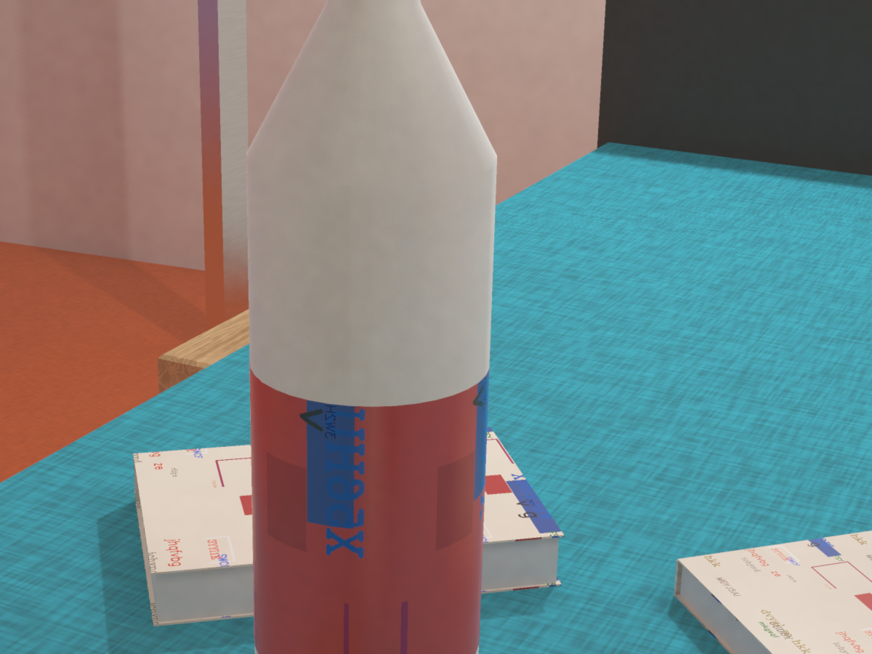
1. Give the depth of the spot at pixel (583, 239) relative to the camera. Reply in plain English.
Its depth is about 1.288 metres.
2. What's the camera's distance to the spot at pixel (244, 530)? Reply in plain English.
Around 0.732 metres.
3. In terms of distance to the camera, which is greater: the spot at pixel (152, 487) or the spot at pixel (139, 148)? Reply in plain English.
Farther: the spot at pixel (139, 148)
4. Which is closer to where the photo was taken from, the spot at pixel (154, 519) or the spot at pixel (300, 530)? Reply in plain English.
the spot at pixel (300, 530)
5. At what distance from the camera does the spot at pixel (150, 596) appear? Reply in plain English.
Roughly 0.723 metres.
